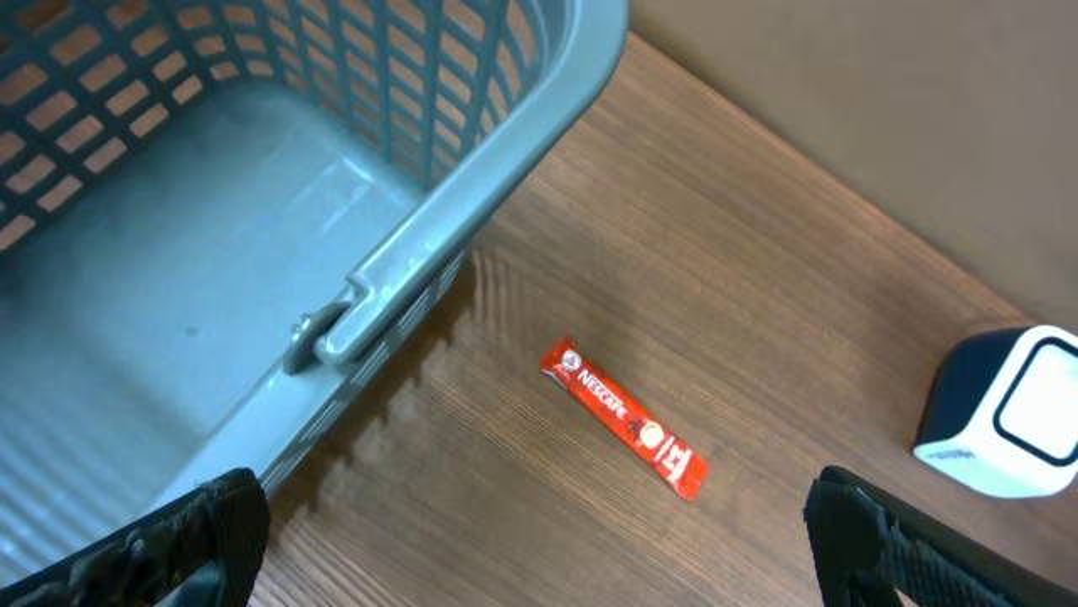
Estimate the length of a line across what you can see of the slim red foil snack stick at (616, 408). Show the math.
Physical size ≈ 15.4 cm
Edges: (551, 349), (699, 484)
Size in the image = √((699 − 551)² + (484 − 349)²) = 200 px
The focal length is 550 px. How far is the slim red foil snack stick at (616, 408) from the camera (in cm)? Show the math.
Depth = focal length × physical size / size in the image = 550 × 15.4 / 200 = 42.4 cm
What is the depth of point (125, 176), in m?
0.38
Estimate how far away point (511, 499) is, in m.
0.40
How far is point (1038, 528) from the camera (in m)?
0.46
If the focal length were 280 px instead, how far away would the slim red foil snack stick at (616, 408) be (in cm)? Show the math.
Depth = focal length × physical size / size in the image = 280 × 15.4 / 200 = 21.6 cm
